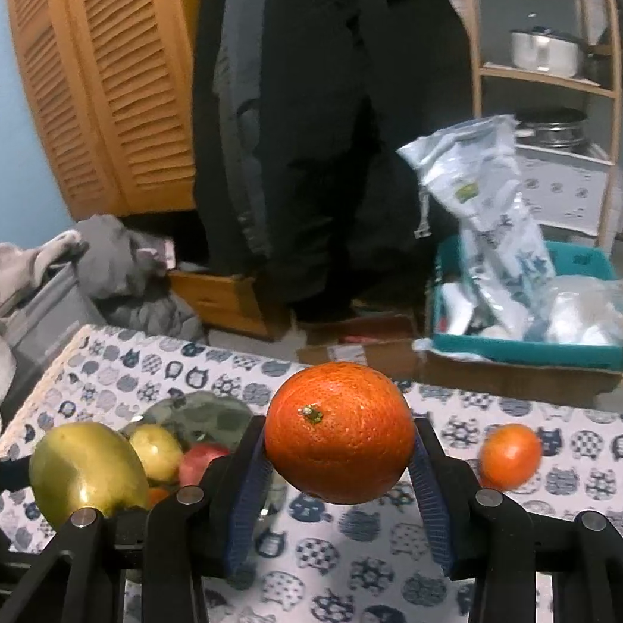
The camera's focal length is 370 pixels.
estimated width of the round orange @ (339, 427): 0.04 m.
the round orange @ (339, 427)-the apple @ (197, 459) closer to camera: The round orange.
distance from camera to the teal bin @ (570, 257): 0.62 m.
